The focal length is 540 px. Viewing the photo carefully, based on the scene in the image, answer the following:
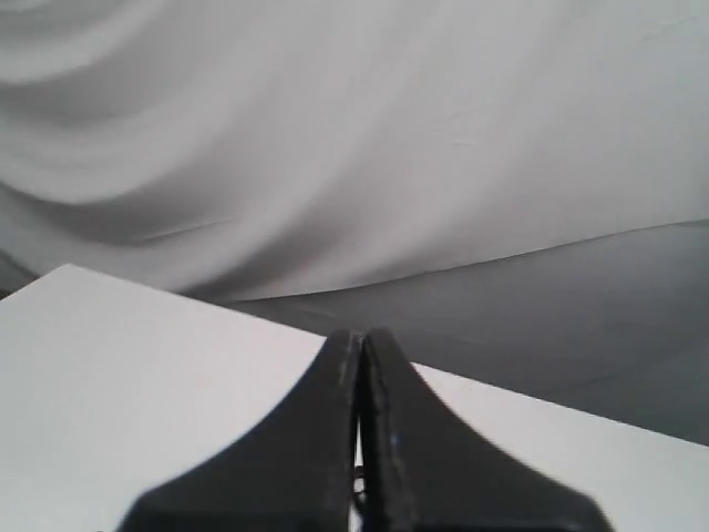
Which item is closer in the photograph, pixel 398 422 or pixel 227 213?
pixel 398 422

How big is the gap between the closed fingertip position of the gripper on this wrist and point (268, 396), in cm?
62.9

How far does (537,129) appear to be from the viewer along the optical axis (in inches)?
27.63

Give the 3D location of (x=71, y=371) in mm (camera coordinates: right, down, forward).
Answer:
(-413, 186, 806)

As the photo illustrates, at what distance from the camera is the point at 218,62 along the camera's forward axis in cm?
83.0

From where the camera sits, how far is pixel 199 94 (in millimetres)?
862

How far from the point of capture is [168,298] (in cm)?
94.5

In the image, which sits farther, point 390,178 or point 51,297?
point 51,297

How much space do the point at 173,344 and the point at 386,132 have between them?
1.486 ft

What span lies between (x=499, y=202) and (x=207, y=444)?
501mm

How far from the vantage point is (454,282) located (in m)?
0.89

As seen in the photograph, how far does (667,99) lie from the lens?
621 mm

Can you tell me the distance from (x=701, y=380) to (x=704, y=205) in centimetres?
28.6

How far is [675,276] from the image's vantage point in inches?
28.87

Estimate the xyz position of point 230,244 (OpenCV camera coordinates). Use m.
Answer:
(-0.220, 0.000, 0.982)

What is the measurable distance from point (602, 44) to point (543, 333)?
44.6cm

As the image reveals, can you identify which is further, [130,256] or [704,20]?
[130,256]

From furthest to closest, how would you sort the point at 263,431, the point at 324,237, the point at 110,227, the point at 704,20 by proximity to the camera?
the point at 110,227 → the point at 324,237 → the point at 704,20 → the point at 263,431

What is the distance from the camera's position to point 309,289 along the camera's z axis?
1.00 meters

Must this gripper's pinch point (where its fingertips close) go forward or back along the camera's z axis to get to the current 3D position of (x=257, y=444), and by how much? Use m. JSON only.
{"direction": "back", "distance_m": 0.050}

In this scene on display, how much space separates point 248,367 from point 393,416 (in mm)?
724

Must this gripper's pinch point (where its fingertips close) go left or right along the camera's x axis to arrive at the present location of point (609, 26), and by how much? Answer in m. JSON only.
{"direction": "right", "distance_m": 0.280}

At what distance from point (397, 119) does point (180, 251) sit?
51.5 cm

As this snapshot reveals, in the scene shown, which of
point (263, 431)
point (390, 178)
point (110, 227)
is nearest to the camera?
point (263, 431)

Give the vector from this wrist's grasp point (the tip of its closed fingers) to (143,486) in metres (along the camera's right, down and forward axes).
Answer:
(-0.236, 0.236, 0.496)

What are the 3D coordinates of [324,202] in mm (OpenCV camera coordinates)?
(-48, -68, 883)

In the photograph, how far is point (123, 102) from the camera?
2.995 feet
